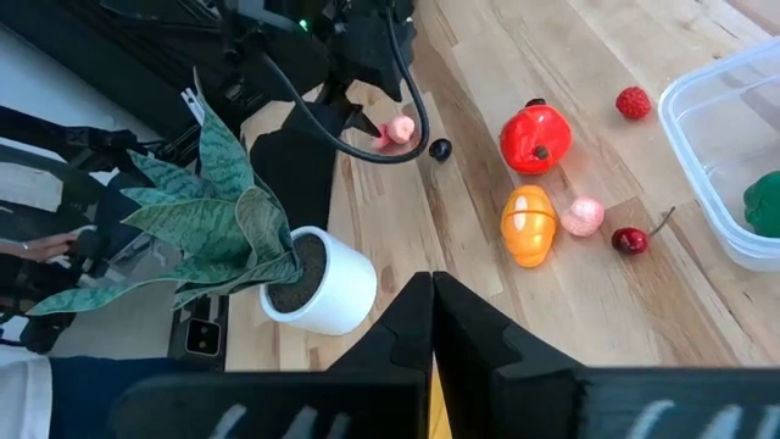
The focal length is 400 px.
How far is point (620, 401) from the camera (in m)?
0.036
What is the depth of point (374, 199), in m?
0.473
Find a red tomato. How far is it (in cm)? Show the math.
Location: (538, 132)
Edge pixels: (509, 165), (559, 114)
Size in the image = √((559 - 509)² + (165 - 114)²) = 71 px
True size ≈ 5.9 cm
Distance from the camera = focal length × true size / size in the image = 400 × 5.9 / 71 = 33.2 cm
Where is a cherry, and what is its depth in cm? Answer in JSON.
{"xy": [629, 238], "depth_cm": 28.7}
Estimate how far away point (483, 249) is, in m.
0.368
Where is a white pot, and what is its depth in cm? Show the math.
Location: (334, 311)
Edge pixels: (299, 326), (345, 245)
Size in the image = √((345 - 299)² + (326 - 245)²) = 93 px
True size ≈ 8.7 cm
Distance from the camera = focal length × true size / size in the image = 400 × 8.7 / 93 = 37.4 cm
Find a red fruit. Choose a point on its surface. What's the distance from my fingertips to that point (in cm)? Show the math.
Where the fingertips would meet: at (436, 287), depth ≈ 10.9 cm
Red fruit: at (635, 105), depth ≈ 33.1 cm
Forward = object depth - fingertip depth = 33.1 - 10.9 = 22.2 cm
Right of the fingertips ≈ 18.9 cm
Down from the fingertips ≈ -11.5 cm
Distance = √(forward² + right² + down²) = √(22.2² + 18.9² + (-11.5)²) = 31.3 cm
